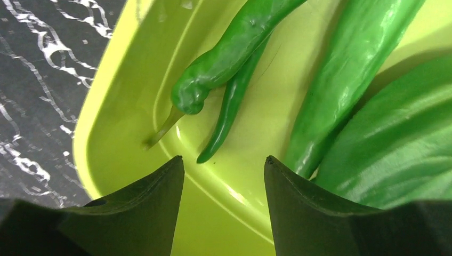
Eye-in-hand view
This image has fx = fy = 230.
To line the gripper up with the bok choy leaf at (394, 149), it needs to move 89 millimetres to the right.
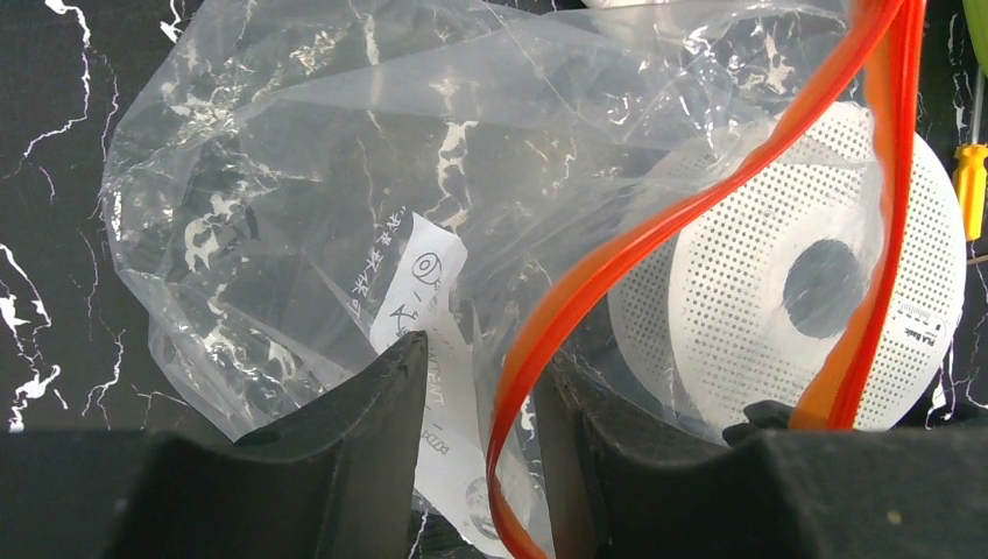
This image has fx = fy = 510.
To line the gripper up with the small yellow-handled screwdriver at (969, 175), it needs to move 352 millimetres to the right.
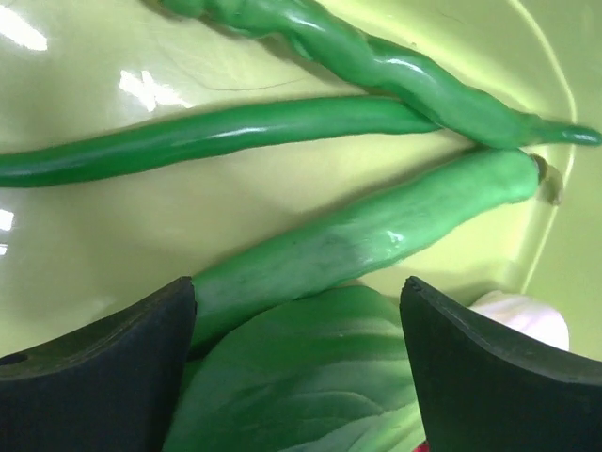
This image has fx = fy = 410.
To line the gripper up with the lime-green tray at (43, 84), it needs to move 77 millimetres to the left.
